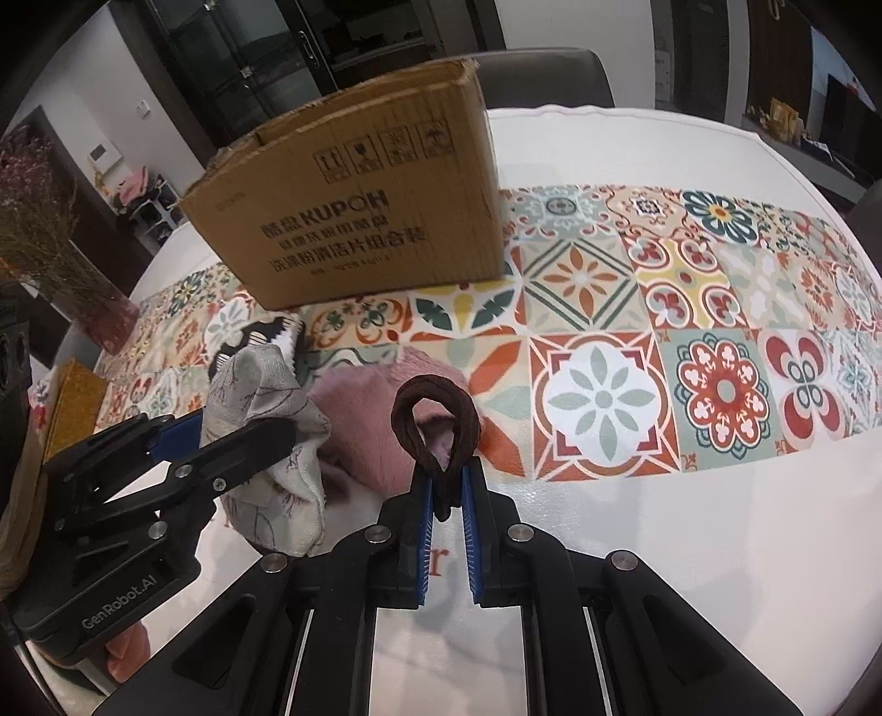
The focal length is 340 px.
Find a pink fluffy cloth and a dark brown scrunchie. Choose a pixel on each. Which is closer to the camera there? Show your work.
Pink fluffy cloth: at (356, 396), depth ≈ 20.8 cm
Dark brown scrunchie: at (436, 389), depth ≈ 10.7 cm
Compare the depths: 10.7 < 20.8
Answer: dark brown scrunchie
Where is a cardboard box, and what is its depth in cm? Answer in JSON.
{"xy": [365, 190], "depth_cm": 18.2}
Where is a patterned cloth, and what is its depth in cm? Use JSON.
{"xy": [650, 331], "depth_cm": 20.1}
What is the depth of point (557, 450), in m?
0.183
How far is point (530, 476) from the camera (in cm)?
18.0
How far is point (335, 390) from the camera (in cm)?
21.1
